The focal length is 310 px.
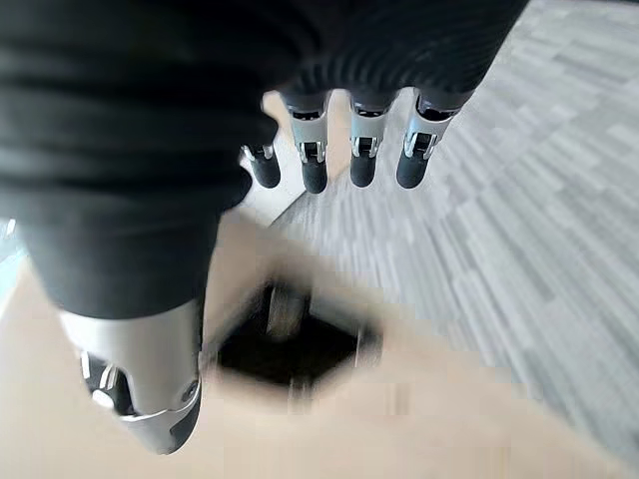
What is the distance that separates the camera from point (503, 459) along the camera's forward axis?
15.6 centimetres

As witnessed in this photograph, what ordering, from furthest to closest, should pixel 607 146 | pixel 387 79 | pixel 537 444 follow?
pixel 607 146 → pixel 537 444 → pixel 387 79

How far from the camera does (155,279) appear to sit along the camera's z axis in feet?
0.187

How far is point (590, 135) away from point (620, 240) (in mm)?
345

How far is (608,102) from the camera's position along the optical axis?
2.739 feet

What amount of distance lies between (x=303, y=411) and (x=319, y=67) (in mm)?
155

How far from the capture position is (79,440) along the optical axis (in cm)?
17.8

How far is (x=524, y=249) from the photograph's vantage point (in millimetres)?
799

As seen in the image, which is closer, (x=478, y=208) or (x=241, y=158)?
(x=241, y=158)

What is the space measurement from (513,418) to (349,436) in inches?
3.30

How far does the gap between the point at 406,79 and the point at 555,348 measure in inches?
31.12

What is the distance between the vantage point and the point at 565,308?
0.674 metres

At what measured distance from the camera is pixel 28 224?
49 millimetres

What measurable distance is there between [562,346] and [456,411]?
0.679 metres

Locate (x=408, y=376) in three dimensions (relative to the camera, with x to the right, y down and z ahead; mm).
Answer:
(54, 63, 162)

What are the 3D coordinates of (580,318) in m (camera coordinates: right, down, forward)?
(0.575, 0.134, 0.647)

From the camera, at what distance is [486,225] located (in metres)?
0.909

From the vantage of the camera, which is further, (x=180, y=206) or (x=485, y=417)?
(x=485, y=417)

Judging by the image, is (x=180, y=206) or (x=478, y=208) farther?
(x=478, y=208)

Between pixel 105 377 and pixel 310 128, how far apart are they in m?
0.142

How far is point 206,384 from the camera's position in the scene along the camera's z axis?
6.39 inches

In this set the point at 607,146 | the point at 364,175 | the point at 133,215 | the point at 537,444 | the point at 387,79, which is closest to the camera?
the point at 133,215

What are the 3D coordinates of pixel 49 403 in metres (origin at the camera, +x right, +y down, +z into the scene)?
(-0.144, 0.085, 0.178)
